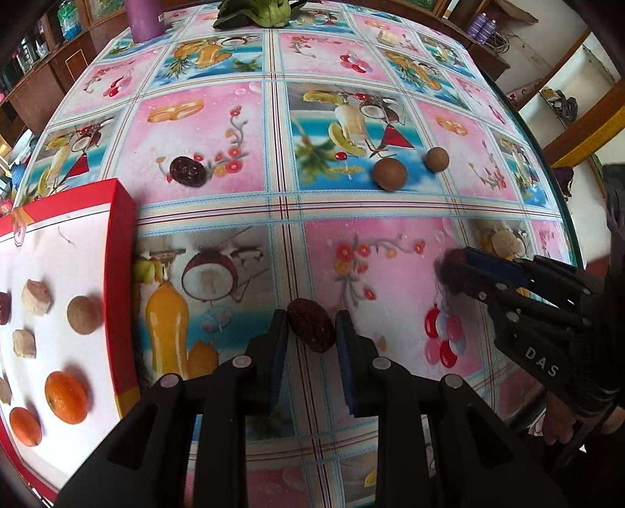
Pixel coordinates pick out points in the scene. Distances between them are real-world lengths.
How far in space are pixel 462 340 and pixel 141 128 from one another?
0.31 metres

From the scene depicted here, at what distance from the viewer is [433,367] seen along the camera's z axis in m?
0.13

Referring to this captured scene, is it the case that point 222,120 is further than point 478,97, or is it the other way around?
point 478,97

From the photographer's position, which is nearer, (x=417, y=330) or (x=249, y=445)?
(x=249, y=445)

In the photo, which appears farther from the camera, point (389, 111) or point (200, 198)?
point (389, 111)

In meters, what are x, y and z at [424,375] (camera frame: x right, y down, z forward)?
(0.074, 0.077, 0.130)

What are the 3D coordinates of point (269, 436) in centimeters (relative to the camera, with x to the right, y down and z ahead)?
(-2.2, 9.9, 10.5)

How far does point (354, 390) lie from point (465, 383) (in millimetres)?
40

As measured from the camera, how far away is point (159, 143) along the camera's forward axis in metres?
0.15

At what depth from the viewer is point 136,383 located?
92mm

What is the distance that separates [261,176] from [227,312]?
0.293ft

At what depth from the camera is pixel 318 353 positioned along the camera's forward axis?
126 millimetres

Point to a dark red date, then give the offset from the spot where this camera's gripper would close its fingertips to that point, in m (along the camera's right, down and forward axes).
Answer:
(311,325), offset (0.001, -0.002, -0.018)

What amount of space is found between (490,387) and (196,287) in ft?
0.75

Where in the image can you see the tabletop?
(390, 250)

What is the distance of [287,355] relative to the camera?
0.12 meters

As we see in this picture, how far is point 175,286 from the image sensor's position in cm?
12.2

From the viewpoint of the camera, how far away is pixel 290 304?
4.77 inches

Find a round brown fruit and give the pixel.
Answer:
(83, 314)

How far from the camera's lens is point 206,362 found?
0.11 m

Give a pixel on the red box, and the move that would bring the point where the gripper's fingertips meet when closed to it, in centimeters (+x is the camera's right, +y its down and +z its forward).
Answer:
(124, 273), offset (-10.2, -2.6, -2.7)
